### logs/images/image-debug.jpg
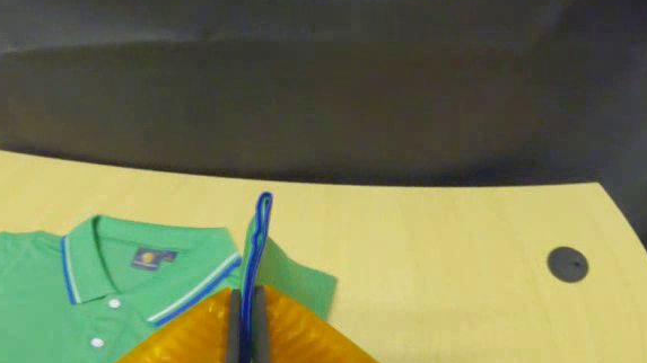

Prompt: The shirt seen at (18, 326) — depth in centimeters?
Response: 20.9 centimeters

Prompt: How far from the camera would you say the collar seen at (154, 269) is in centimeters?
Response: 28.4 centimeters

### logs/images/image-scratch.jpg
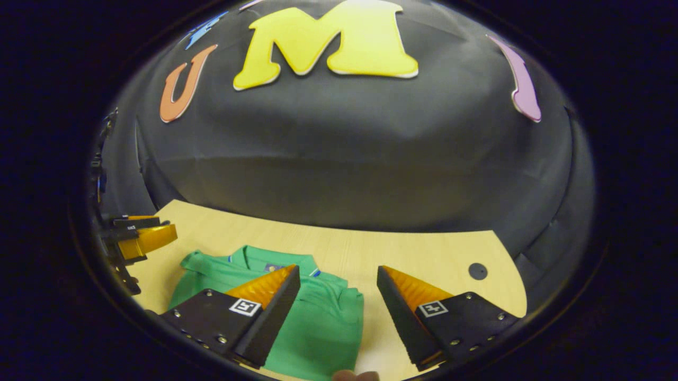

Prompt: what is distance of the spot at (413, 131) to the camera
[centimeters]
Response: 24.6 centimeters

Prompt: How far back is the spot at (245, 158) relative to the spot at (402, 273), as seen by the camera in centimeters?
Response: 19.5 centimeters

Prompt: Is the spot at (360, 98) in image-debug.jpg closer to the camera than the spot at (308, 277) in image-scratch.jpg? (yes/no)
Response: no

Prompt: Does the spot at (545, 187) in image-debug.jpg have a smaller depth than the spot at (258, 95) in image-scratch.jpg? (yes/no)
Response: no

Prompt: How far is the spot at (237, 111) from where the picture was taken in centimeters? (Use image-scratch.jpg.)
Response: 26.0 centimeters

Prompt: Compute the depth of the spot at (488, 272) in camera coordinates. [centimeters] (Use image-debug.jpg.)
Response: 30.7 centimeters

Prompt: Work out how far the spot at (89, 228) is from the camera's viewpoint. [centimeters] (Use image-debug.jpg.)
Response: 30.3 centimeters

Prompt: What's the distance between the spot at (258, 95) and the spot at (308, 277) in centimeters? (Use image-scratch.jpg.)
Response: 38.4 centimeters

